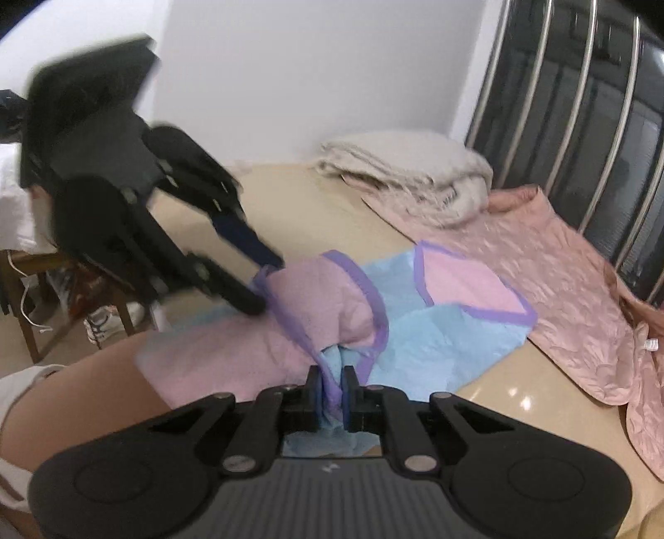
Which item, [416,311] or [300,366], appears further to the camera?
[416,311]

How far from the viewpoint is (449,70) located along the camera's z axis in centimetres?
66.5

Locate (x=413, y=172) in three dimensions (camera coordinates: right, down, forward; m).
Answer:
(0.136, -0.210, 0.465)

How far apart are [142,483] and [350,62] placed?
0.73 meters

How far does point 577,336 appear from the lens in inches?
11.84

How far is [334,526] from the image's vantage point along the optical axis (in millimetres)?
38

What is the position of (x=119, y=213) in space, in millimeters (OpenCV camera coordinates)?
(-125, -51, 144)

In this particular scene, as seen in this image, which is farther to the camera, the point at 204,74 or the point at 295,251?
the point at 204,74

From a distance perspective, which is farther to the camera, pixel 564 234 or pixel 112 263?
pixel 564 234

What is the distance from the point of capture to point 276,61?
437mm

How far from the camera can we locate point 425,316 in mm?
257

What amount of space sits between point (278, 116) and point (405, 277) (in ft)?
1.44

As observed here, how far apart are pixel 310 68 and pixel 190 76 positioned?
24.0cm

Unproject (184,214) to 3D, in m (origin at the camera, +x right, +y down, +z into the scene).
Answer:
(-0.181, -0.103, 0.335)

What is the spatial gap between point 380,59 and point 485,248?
0.51 metres

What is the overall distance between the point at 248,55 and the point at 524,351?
1.995ft

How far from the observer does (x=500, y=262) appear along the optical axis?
0.41 meters

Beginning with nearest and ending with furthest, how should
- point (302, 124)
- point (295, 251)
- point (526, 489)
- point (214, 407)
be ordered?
point (526, 489), point (214, 407), point (295, 251), point (302, 124)

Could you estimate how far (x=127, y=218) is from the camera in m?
0.15

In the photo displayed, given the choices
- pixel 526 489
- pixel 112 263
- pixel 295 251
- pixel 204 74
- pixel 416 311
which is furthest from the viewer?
pixel 204 74

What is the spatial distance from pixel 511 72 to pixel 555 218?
47.3 centimetres

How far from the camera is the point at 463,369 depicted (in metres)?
0.23

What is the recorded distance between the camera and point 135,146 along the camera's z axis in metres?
0.16
